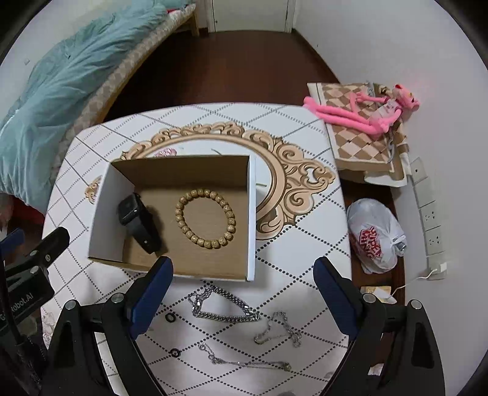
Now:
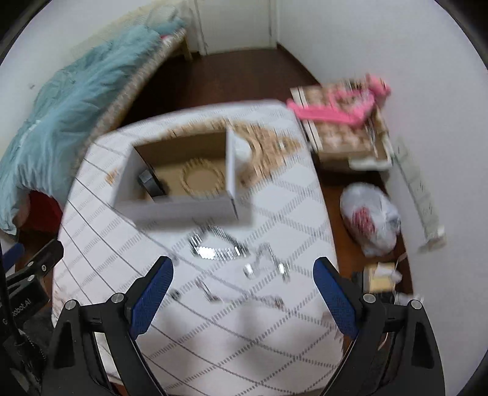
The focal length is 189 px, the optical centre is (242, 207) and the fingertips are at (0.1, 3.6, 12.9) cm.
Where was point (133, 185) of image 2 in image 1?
[113, 217]
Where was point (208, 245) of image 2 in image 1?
[213, 307]
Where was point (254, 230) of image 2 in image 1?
[267, 292]
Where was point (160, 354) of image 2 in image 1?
out of view
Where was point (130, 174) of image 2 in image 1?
[107, 201]
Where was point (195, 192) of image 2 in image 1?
[197, 238]
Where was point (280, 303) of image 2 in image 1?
[287, 366]
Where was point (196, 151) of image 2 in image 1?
[200, 178]
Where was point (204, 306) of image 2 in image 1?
[206, 365]
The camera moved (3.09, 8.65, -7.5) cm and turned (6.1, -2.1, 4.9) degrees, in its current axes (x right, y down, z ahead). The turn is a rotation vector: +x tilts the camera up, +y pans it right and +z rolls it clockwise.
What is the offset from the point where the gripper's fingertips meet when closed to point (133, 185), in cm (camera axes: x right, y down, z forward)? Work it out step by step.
Match in image 1: (113, 217)
Lens distortion: too large to triangulate
Depth by eye ≈ 27.9 cm
Right of the camera ≈ -18.4 cm
Down from the camera ≈ -3.7 cm
From the fingertips = (right, down, depth) - fingertips = (-18.4, -3.7, 27.9) - (0.1, 3.6, 12.9) = (-18.5, -7.3, 15.0) cm
Between the fingers? no
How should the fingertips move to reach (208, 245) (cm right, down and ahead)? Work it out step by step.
Match in image 1: (213, 307)
Lens distortion: too large to triangulate
Depth by eye ≈ 26.2 cm
Right of the camera ≈ -4.9 cm
Down from the camera ≈ 5.5 cm
From the fingertips = (right, down, depth) - fingertips = (-4.9, 5.5, 26.2) - (0.1, 3.6, 12.9) = (-5.0, 1.9, 13.3) cm
Between the fingers? no
